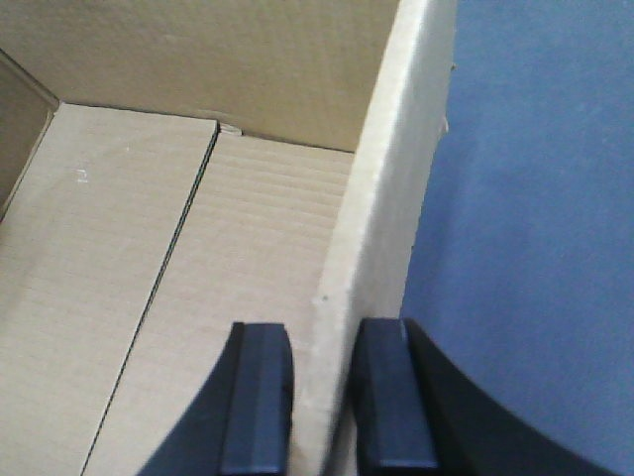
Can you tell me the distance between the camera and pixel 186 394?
283 mm

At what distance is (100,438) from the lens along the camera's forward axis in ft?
0.939

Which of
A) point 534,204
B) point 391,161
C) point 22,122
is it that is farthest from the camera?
point 534,204

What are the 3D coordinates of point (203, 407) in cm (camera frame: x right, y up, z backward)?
(-1.8, -3.0, -8.0)

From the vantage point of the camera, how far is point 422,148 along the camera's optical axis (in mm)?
160

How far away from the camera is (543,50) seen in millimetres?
552

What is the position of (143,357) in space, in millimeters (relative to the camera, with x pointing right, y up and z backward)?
(-104, -82, -299)

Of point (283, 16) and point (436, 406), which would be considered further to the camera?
point (283, 16)

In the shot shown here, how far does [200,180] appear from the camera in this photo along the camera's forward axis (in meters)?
0.341

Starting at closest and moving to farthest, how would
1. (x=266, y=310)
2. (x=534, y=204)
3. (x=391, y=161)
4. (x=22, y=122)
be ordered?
(x=391, y=161), (x=266, y=310), (x=22, y=122), (x=534, y=204)

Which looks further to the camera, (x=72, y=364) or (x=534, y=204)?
(x=534, y=204)

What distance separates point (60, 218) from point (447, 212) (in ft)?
1.155

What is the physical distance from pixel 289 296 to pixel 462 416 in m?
0.219

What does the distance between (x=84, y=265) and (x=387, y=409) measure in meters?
0.304

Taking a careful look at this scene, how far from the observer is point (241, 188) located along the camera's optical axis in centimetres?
33.0

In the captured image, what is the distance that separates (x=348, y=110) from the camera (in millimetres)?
287

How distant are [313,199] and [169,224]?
0.099 metres

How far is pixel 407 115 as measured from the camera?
112mm

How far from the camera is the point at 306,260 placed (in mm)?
297

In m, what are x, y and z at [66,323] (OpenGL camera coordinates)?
(-0.161, -0.066, -0.321)

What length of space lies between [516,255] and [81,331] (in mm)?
372

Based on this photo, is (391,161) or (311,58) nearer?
(391,161)
